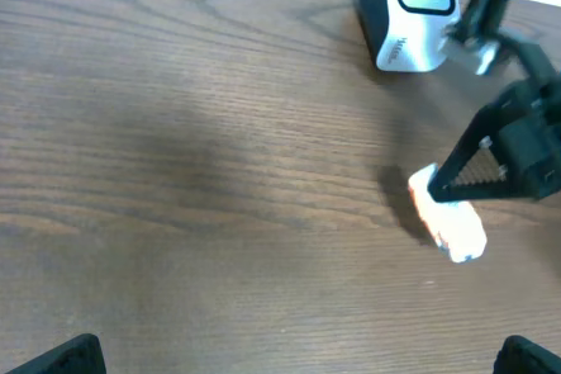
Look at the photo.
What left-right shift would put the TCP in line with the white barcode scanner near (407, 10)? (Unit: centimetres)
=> It comes to 10.6 centimetres to the right.
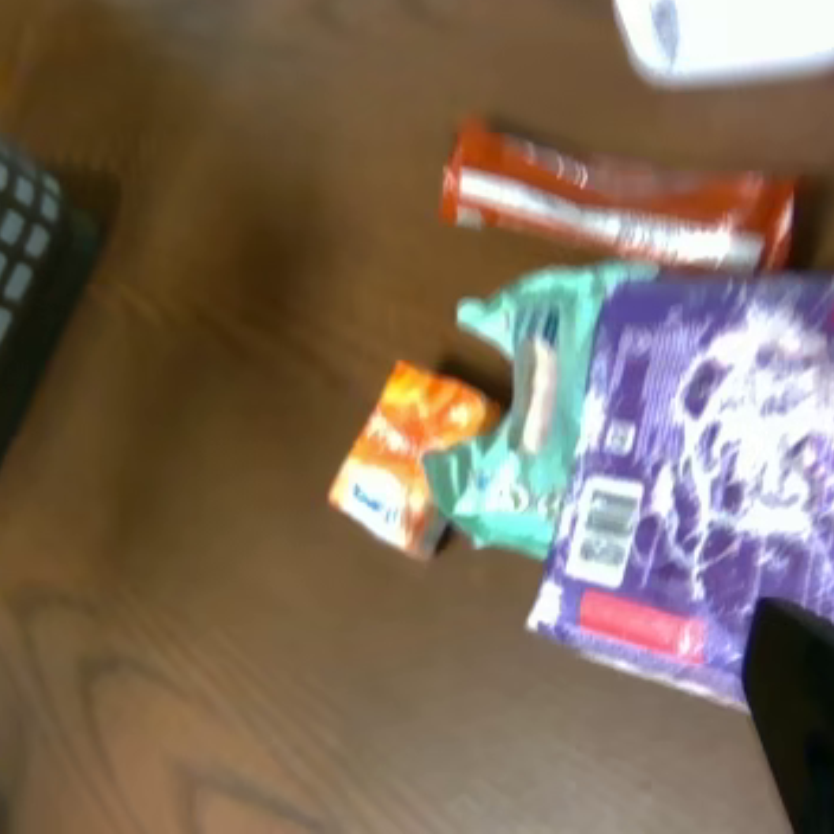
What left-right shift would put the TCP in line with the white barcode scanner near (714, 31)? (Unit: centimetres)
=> It comes to 14.4 centimetres to the right.
